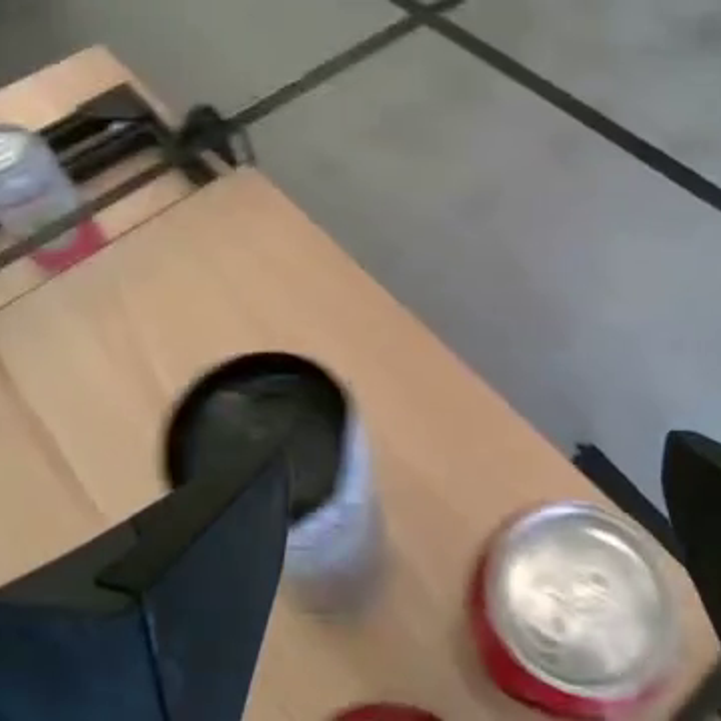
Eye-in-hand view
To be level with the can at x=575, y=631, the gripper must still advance 0.046 meters.
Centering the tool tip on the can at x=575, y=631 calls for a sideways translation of 0.035 meters to the right.
